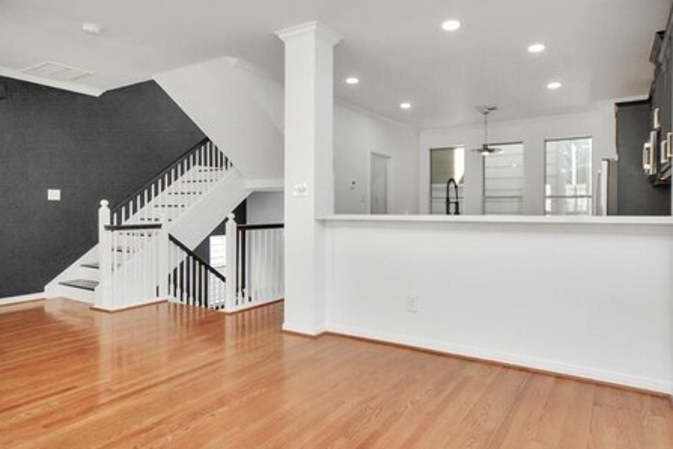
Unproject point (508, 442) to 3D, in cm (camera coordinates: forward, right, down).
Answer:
(224, 83, 104)

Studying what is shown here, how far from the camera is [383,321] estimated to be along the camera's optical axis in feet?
12.9

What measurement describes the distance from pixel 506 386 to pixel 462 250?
101cm

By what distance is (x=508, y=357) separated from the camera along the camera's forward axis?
3.28 meters

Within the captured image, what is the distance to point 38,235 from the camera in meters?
5.66

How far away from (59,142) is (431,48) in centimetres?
459

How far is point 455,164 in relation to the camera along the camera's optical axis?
340 inches

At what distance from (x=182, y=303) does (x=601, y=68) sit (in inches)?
216

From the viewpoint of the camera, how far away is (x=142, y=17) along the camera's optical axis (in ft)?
12.5

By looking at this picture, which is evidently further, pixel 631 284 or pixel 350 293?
pixel 350 293

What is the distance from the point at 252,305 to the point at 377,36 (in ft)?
9.96

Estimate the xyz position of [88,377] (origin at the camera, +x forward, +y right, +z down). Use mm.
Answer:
(3178, -1619, 994)

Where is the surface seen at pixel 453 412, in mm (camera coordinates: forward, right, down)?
(2569, 651, 1026)

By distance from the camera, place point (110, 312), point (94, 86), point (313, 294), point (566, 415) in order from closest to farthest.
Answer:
1. point (566, 415)
2. point (313, 294)
3. point (110, 312)
4. point (94, 86)

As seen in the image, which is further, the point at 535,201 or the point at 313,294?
the point at 535,201

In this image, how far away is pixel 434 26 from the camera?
3.90 meters

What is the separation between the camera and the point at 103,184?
20.8 ft

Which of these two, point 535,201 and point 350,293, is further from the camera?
point 535,201

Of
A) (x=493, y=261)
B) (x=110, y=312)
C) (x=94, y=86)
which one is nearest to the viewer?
(x=493, y=261)

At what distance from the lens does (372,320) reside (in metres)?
3.99

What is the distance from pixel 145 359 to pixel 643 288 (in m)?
3.42

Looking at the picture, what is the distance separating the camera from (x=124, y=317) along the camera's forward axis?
483 centimetres

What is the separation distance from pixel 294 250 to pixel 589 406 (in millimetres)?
2504
